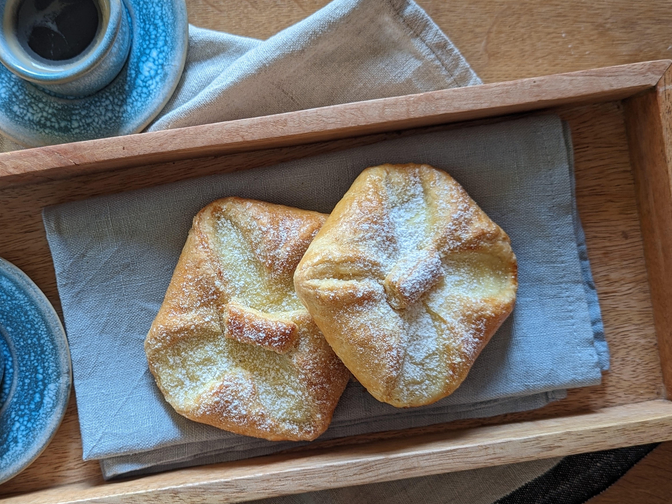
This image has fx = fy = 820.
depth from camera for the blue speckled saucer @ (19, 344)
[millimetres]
400 mm
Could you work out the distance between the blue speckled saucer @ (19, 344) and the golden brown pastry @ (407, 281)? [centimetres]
18.8 cm
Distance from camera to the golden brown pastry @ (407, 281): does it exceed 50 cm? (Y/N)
N
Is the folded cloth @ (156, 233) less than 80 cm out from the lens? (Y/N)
Y
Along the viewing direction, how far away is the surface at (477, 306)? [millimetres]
367 mm
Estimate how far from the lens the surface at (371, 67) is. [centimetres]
40.2 cm
